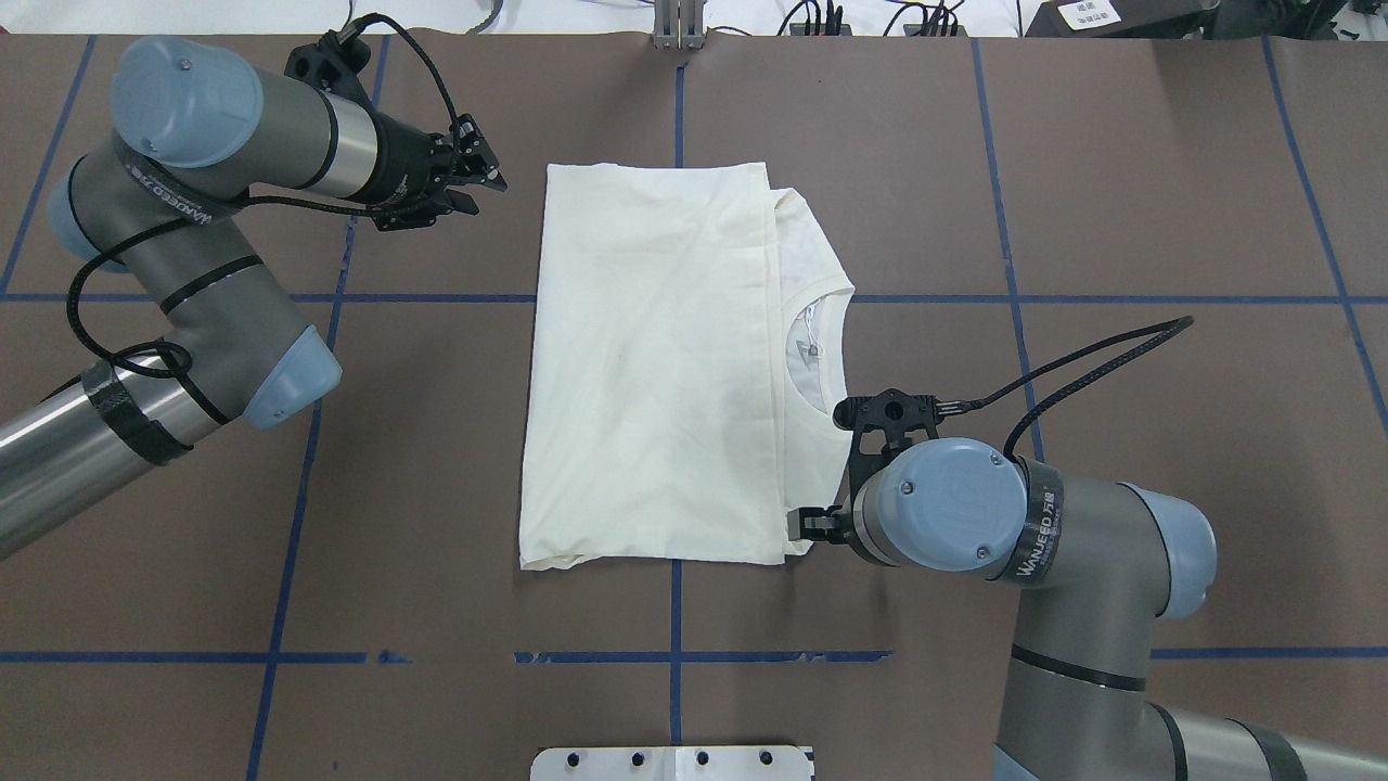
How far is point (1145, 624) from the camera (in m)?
0.439
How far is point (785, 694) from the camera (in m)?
0.745
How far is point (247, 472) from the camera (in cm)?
82.1
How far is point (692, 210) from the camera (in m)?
0.918
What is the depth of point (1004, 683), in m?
0.755
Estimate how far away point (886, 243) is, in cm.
92.8
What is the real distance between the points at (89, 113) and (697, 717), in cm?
106.7
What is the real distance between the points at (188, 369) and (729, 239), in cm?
57.9
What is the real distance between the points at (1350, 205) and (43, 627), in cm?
155.9
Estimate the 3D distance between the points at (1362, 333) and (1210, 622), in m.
0.416
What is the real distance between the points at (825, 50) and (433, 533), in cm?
79.7
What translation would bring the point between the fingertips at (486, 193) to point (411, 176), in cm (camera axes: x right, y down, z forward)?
-1.9, 2.4, -14.8
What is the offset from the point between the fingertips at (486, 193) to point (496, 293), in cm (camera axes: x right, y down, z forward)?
-2.6, 8.3, 13.6
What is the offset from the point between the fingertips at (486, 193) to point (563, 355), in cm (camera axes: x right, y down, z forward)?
6.1, 15.8, 9.5
